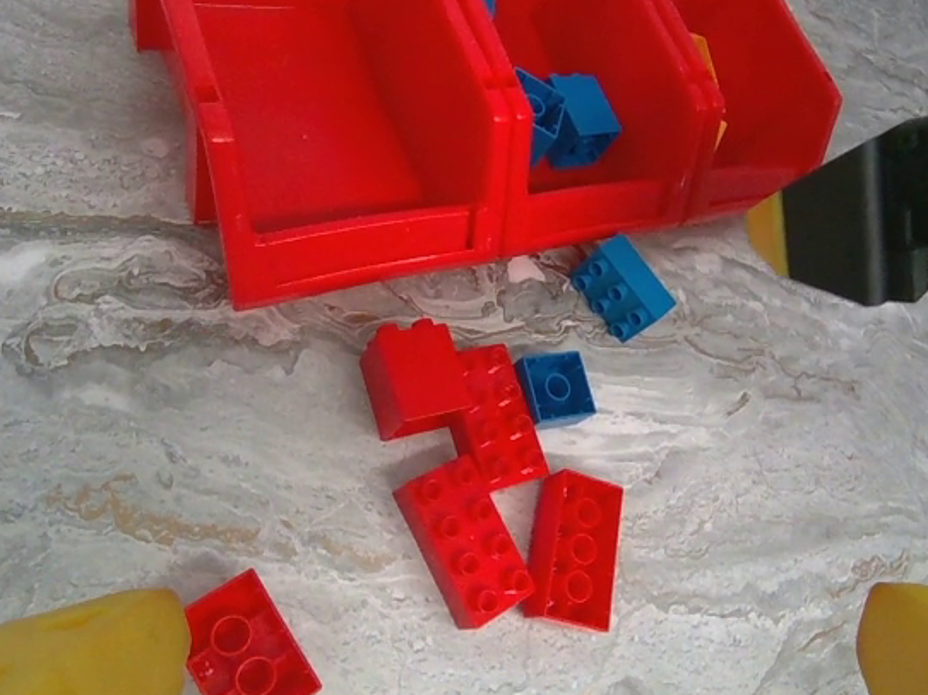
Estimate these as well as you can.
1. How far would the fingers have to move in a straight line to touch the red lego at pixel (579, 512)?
20.9 cm
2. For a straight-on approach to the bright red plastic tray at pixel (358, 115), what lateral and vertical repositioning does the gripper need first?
left: 8.1 cm, then up: 4.3 cm
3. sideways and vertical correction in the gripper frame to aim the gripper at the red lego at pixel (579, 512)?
right: 2.8 cm, then down: 11.3 cm
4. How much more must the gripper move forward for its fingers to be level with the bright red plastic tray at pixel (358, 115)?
29.3 cm
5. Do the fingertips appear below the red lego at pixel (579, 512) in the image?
yes
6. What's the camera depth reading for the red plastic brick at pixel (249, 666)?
22.2 cm
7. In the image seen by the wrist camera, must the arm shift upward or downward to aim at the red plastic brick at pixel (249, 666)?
down
